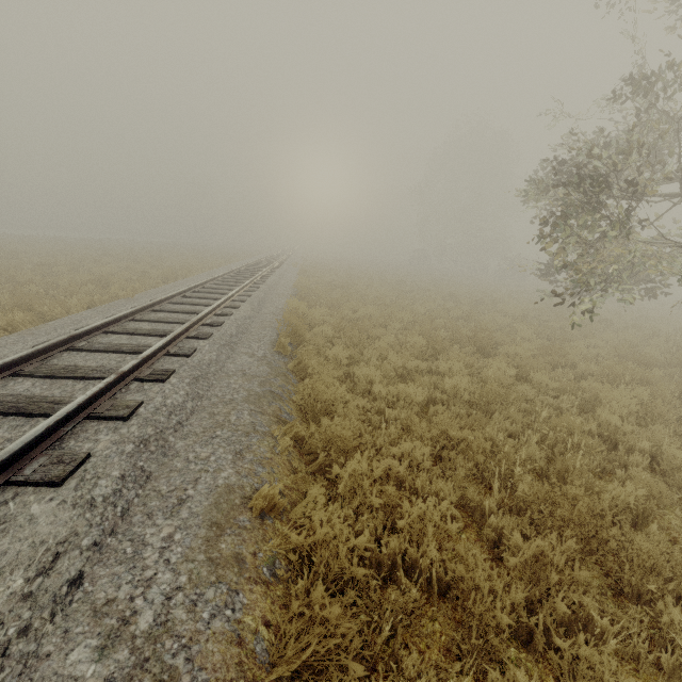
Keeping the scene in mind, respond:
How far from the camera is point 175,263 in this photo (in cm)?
2242

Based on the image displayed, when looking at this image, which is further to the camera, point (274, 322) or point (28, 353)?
point (274, 322)

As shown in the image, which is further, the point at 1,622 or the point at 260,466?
the point at 260,466

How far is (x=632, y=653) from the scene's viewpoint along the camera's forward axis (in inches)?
103

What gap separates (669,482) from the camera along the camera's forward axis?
456 cm

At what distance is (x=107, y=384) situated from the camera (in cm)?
421

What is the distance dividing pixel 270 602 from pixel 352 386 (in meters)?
4.78

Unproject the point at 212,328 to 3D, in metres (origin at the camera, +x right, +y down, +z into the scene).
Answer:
(-2.94, -0.28, 7.80)

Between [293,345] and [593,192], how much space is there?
23.1 feet

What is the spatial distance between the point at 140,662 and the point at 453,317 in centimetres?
1403

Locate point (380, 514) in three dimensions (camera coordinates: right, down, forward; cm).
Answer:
(39, 171, 337)

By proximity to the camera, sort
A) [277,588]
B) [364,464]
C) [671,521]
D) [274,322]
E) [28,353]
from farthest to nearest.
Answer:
1. [274,322]
2. [28,353]
3. [671,521]
4. [364,464]
5. [277,588]

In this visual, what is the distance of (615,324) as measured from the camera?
15.9 metres

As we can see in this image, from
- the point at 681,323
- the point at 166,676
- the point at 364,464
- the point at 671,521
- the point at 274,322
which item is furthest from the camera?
the point at 681,323

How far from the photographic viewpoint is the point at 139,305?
358 inches

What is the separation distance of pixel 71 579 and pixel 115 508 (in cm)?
60

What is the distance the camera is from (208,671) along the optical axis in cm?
194

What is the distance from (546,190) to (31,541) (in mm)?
12242

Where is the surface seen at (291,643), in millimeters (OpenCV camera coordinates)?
(-318, 1941, 2191)

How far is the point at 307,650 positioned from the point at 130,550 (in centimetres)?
146

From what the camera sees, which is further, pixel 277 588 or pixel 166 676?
pixel 277 588

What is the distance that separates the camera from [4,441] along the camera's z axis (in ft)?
11.0

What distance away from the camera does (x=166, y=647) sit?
1.99m
